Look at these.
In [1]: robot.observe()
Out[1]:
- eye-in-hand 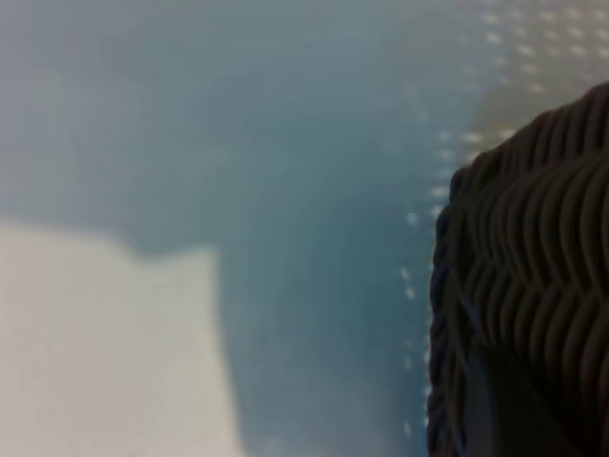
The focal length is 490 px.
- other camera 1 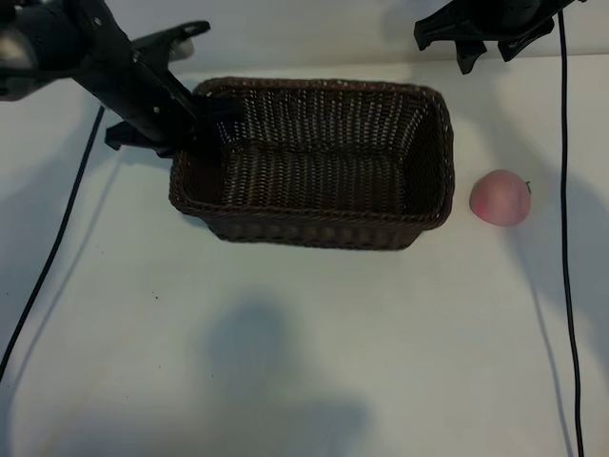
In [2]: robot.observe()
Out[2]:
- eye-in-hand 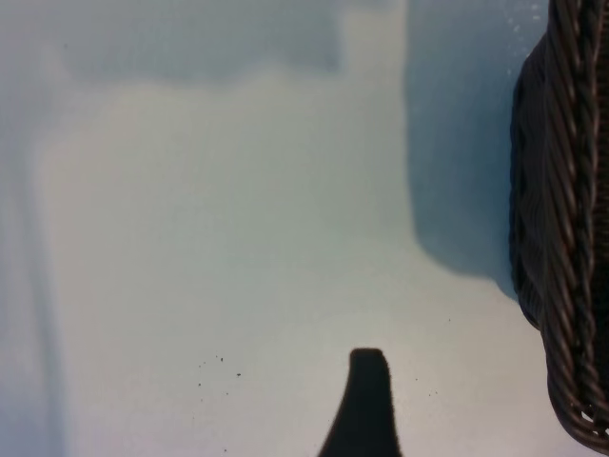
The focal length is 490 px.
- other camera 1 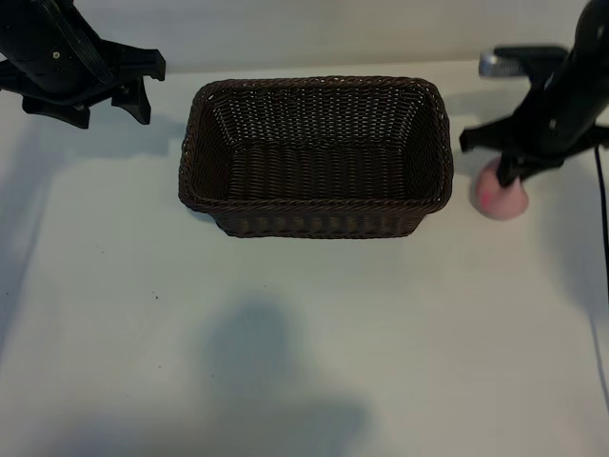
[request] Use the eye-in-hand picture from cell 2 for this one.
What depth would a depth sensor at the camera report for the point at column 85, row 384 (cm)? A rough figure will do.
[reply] 29
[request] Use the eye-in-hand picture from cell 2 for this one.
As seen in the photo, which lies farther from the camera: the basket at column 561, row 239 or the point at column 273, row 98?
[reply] point at column 273, row 98
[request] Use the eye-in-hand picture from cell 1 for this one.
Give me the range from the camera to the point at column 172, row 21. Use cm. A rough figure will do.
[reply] 14
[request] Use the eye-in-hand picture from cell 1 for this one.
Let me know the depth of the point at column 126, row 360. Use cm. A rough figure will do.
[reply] 16
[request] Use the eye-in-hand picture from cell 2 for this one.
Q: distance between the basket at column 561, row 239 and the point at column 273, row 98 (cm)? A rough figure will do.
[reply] 16
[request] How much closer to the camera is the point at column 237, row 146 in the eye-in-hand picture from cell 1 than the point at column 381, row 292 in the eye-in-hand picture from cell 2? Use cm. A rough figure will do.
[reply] 13
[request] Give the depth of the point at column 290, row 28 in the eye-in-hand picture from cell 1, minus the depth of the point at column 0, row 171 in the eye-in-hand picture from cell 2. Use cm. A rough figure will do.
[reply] -12
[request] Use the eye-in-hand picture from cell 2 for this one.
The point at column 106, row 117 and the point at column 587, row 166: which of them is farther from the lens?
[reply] point at column 106, row 117
